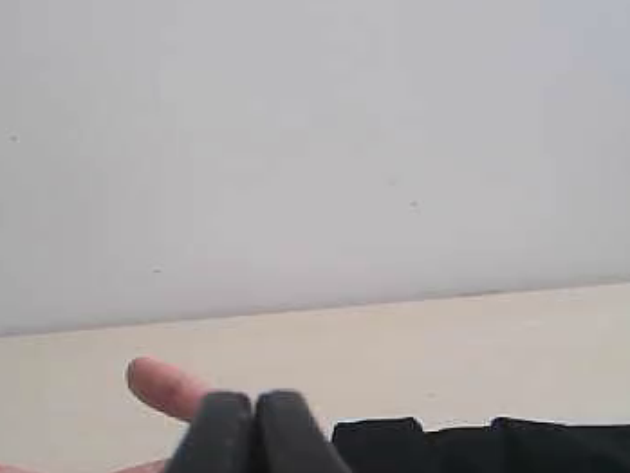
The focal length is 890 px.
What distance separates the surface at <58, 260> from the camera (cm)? 69.6
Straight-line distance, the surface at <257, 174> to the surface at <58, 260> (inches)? 6.9
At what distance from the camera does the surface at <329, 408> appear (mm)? 577
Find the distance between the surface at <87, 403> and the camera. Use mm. 604
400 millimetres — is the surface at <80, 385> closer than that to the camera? No.
